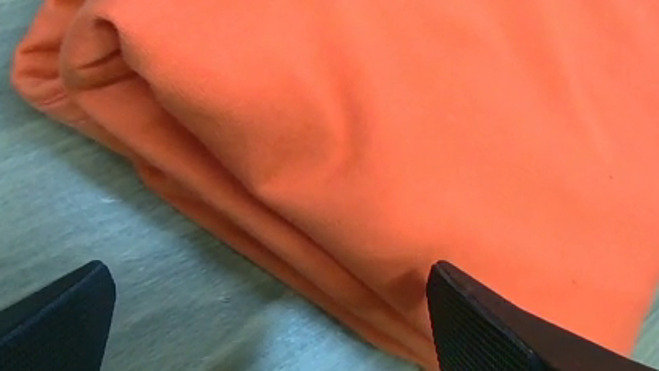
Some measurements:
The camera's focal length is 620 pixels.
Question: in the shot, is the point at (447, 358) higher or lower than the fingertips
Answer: lower

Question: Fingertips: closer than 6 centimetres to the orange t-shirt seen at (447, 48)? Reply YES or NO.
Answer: NO

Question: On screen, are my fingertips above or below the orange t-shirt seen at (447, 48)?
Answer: below

